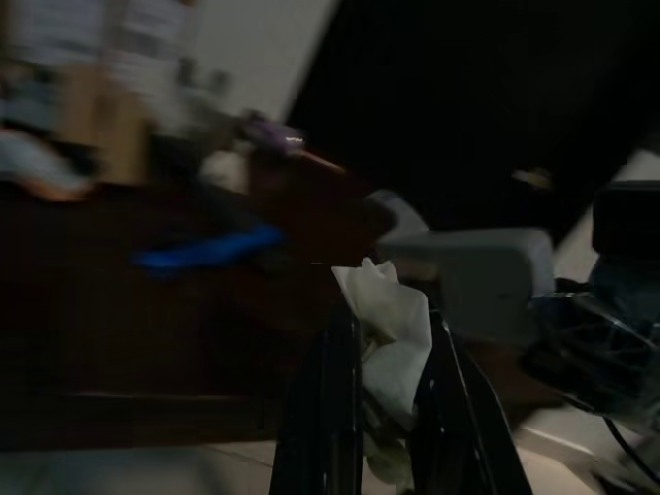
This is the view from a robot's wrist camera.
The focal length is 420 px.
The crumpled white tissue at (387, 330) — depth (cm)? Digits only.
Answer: 9
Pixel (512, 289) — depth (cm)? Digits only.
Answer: 17
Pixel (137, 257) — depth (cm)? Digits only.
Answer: 34
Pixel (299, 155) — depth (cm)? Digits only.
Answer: 88
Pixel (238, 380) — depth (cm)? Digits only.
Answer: 28
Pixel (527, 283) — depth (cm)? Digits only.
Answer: 16
